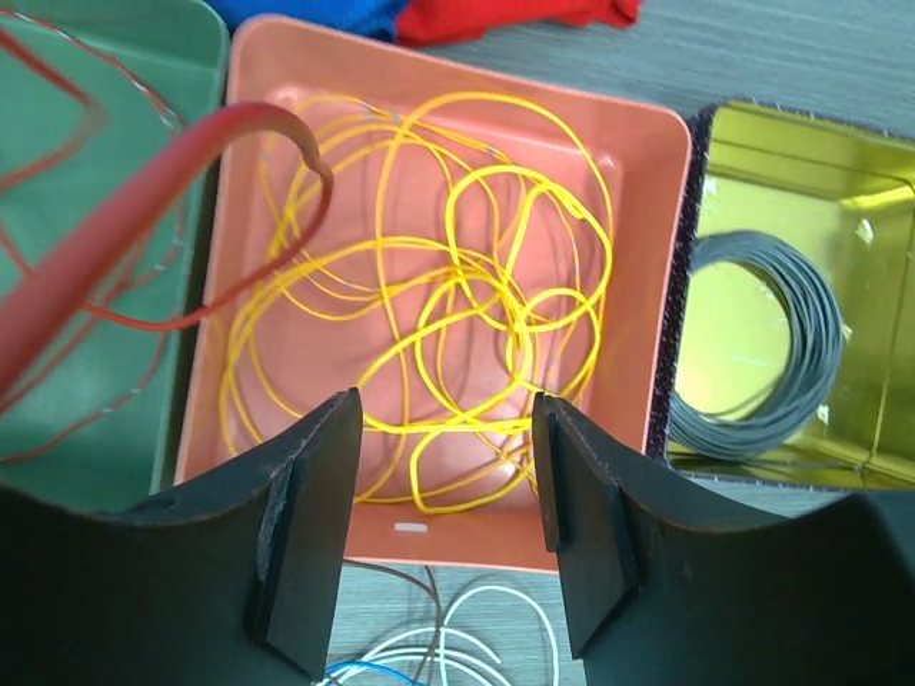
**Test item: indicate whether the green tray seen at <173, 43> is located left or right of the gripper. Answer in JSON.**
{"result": "left"}

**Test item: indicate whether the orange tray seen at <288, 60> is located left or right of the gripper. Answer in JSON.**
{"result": "left"}

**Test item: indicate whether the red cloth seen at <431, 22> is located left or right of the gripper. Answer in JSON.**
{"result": "left"}

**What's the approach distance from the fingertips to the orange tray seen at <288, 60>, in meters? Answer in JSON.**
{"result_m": 0.149}

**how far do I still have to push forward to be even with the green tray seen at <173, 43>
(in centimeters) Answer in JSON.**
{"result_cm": 15.9}

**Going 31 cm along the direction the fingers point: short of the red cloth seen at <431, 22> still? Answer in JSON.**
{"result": false}

